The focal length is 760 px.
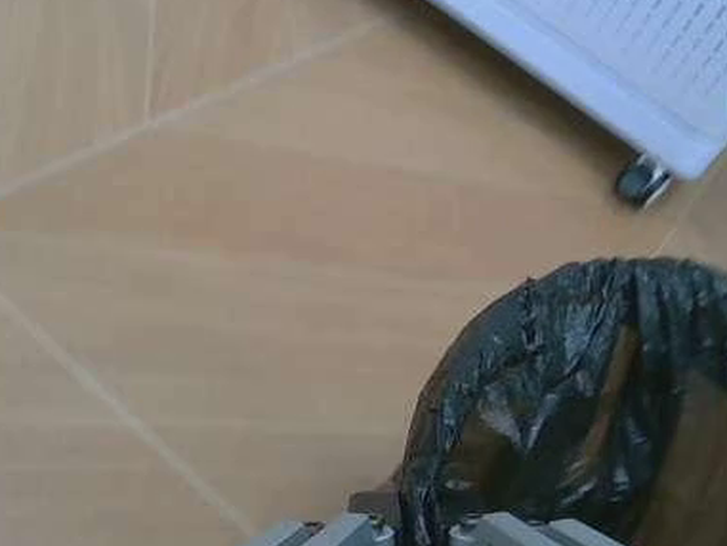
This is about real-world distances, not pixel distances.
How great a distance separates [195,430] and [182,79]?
1.188 ft

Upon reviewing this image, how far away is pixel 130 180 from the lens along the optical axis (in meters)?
0.606

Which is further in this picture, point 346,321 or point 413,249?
point 413,249

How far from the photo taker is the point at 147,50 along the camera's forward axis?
2.356ft

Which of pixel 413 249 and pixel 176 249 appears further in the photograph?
pixel 413 249

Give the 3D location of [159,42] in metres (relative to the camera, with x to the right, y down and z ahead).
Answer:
(-0.193, -0.216, 0.732)

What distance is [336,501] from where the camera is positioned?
477 mm

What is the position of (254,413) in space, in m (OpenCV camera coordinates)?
(-0.073, 0.096, 0.505)

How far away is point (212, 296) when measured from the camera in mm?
558

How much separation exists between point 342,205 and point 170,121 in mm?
165

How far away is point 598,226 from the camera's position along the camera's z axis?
77.1cm

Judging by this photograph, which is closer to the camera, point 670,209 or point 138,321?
point 138,321

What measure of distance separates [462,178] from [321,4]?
0.920 feet

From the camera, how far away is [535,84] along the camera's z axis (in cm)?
90.7

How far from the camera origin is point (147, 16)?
75.3cm

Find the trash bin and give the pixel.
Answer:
(659, 420)

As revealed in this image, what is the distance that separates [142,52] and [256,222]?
0.721ft

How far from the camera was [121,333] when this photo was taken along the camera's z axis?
513mm
